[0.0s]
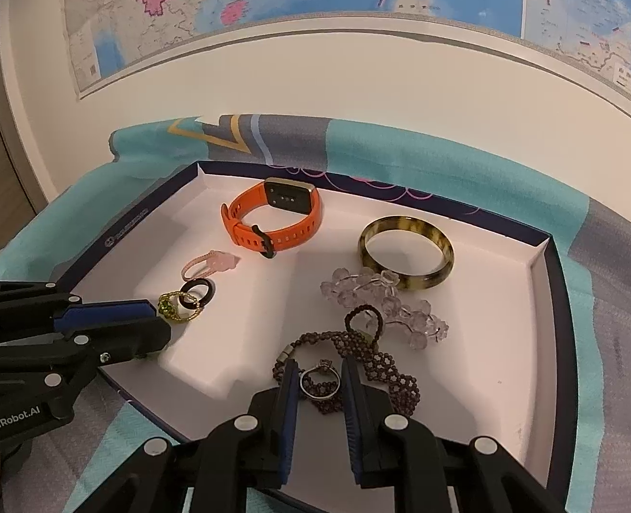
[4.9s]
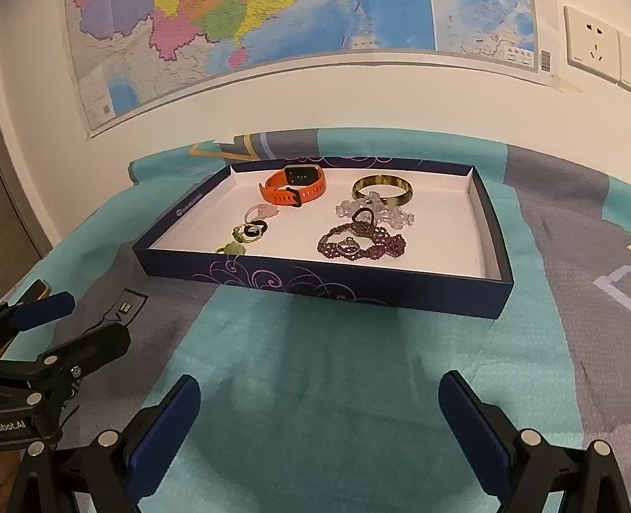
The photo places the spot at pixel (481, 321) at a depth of 15.8 cm.
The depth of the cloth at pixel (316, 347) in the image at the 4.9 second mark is 16.3 cm.
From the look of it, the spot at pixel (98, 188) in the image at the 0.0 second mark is 32.5 cm from the camera.
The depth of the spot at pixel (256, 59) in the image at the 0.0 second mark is 26.5 cm.
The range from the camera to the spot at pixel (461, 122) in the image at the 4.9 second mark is 32.0 cm.
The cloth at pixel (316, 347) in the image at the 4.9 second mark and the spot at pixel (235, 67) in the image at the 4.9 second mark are 42.4 cm apart.
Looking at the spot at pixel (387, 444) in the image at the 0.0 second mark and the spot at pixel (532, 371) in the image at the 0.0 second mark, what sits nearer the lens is the spot at pixel (387, 444) in the image at the 0.0 second mark.
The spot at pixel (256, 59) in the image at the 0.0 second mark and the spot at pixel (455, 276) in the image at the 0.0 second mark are 28.9 cm apart.
